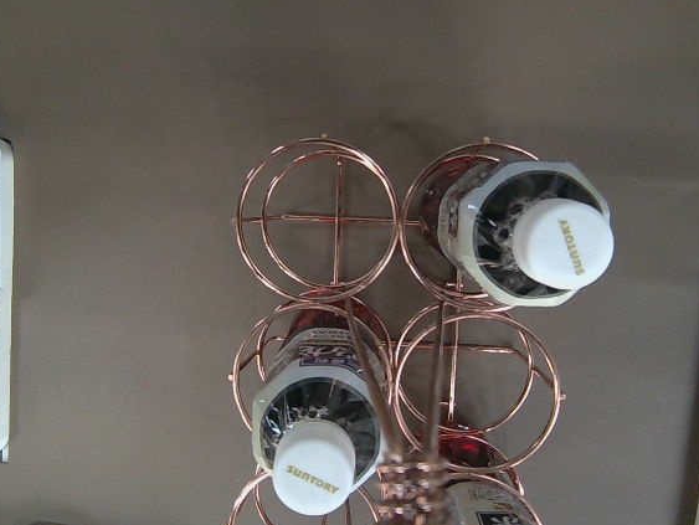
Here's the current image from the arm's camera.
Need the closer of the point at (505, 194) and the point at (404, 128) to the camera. point at (505, 194)
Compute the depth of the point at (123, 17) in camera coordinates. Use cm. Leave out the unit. 42.3
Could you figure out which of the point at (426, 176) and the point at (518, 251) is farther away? point at (426, 176)
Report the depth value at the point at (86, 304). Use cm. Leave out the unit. 44.7
